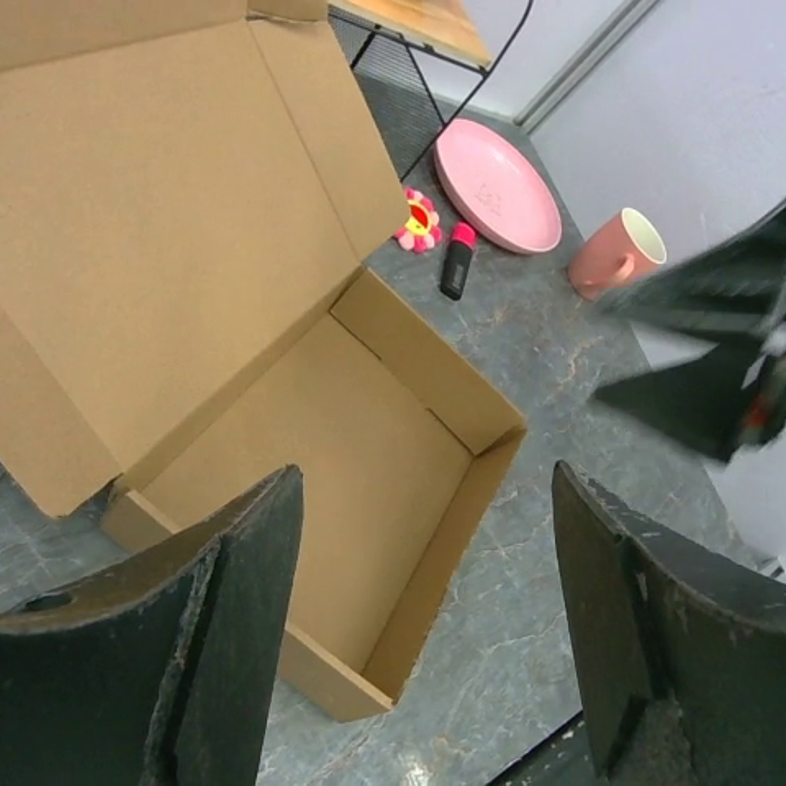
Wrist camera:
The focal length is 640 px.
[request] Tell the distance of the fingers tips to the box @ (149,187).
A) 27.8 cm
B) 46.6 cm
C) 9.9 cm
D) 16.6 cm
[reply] A)
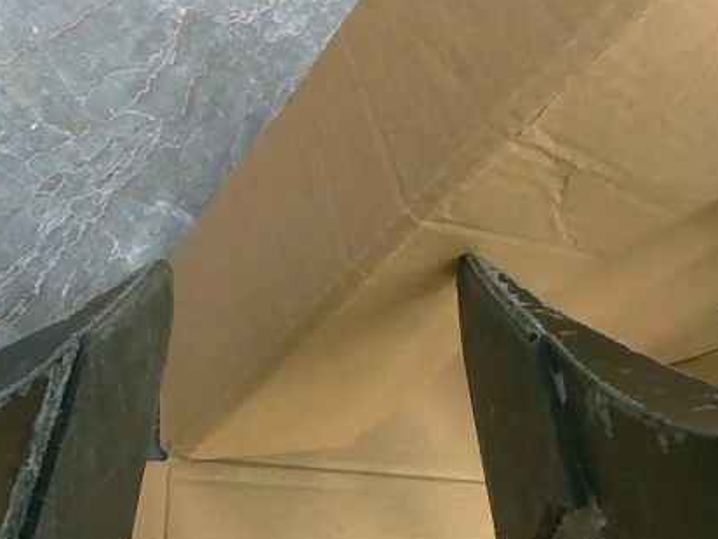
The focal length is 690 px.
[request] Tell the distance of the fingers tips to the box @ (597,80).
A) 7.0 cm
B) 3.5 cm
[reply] A)
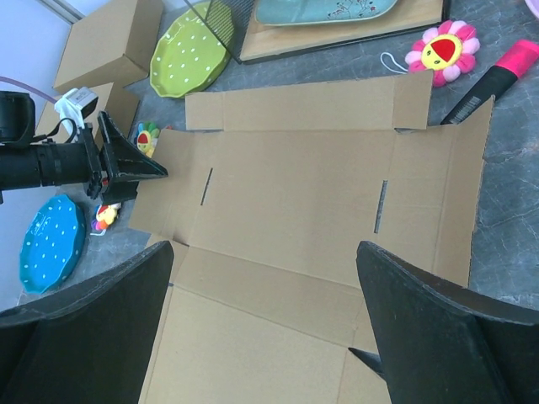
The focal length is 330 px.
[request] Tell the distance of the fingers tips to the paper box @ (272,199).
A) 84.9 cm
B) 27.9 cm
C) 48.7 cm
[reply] B)
